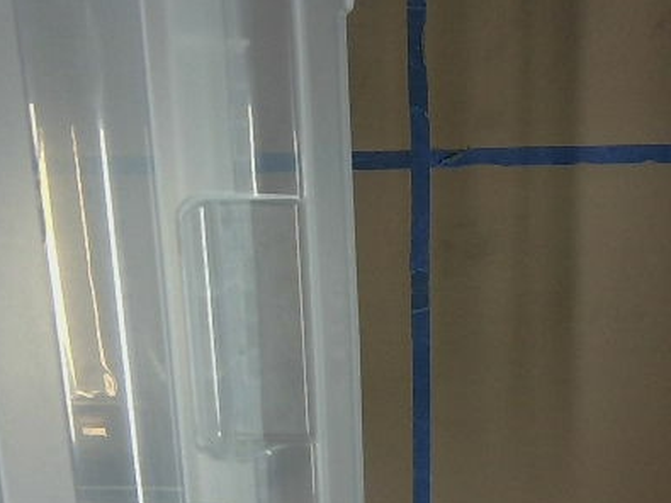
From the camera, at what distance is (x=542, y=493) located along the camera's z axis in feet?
1.519

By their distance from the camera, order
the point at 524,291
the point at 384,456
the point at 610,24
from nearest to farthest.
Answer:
the point at 610,24 < the point at 524,291 < the point at 384,456

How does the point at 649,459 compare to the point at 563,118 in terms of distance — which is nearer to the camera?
the point at 563,118

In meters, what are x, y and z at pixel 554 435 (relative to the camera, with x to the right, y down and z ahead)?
(0.128, 0.108, 0.454)

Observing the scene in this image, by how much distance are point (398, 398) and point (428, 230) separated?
10.0 centimetres

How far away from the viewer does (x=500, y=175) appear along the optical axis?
1.370 feet

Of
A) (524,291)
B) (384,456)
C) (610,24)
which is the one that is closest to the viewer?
(610,24)

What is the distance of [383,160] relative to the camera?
1.376ft

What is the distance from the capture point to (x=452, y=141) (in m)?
0.415

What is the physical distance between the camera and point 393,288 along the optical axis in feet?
1.433

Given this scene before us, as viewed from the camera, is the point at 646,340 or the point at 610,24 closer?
the point at 610,24

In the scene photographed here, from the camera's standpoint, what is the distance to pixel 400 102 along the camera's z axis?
0.412m

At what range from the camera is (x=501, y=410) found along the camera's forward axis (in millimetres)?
451

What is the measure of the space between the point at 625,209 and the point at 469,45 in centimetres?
12.3

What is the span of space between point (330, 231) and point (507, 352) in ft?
0.713

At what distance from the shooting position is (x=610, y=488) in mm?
460

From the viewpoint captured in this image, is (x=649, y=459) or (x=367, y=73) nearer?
(x=367, y=73)

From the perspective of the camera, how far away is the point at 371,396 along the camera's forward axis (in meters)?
0.454

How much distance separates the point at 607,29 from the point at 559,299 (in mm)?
147

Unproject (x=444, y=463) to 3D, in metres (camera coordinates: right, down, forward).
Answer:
(0.064, 0.124, 0.461)

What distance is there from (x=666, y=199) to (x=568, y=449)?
15.6cm

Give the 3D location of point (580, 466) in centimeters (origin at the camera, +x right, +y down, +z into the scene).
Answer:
(14.4, 12.7, 45.7)

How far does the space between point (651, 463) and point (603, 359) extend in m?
0.073
